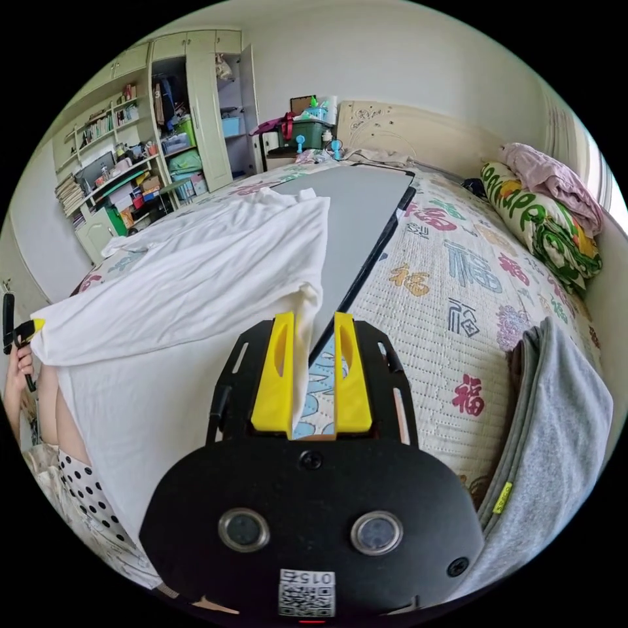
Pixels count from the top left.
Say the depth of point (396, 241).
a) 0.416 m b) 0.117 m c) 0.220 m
a) 0.416 m
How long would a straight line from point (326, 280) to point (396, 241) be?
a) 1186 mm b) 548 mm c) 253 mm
c) 253 mm
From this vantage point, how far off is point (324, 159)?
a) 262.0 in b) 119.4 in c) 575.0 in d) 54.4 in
d) 54.4 in
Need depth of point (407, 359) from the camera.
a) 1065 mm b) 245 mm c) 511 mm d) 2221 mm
b) 245 mm
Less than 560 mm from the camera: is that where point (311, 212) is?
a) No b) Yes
b) Yes
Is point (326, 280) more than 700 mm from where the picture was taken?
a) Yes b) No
b) No
